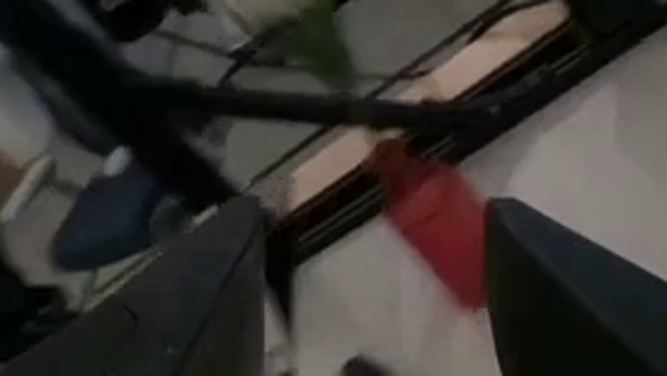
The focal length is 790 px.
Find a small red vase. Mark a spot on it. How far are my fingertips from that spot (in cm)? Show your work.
Where the fingertips would meet: at (380, 229), depth ≈ 10.9 cm
Small red vase: at (442, 229), depth ≈ 50.7 cm
Forward = object depth − fingertip depth = 50.7 − 10.9 = 39.8 cm
Right of the fingertips ≈ 7.8 cm
Down from the fingertips ≈ 6.8 cm
Total distance = √(forward² + right² + down²) = √(39.8² + 7.8² + 6.8²) = 41.1 cm
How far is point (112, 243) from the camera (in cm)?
199.2
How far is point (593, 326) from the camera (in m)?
0.073
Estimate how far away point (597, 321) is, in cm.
7.3
